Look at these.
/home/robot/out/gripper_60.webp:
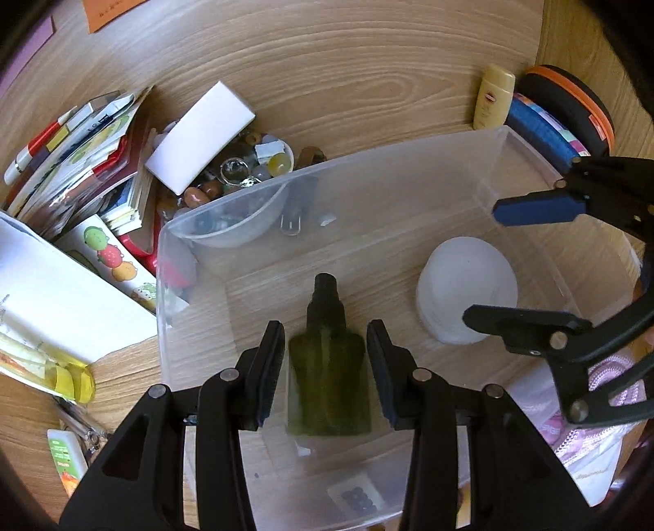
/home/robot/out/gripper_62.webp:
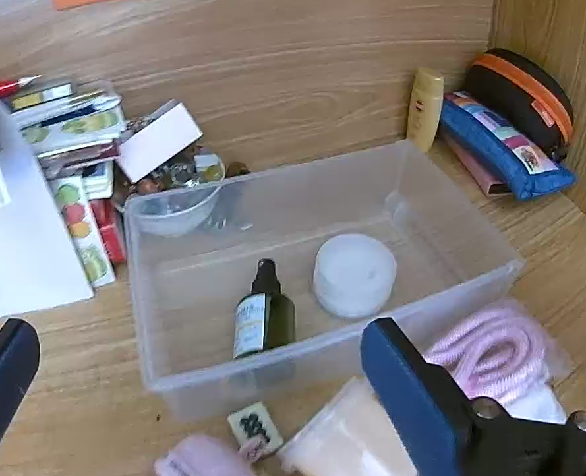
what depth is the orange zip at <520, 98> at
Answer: Approximately 39.9 cm
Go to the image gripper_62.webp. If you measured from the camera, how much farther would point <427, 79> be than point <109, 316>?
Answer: Approximately 12.5 cm
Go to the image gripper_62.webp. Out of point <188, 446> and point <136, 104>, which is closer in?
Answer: Point <188, 446>
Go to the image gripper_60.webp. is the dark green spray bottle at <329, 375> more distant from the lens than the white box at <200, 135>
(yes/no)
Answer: No
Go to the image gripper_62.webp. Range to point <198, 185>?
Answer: Approximately 30.9 cm
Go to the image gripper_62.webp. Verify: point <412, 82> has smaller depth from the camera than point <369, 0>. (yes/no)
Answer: No
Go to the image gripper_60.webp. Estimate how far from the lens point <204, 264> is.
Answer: Approximately 16.9 cm
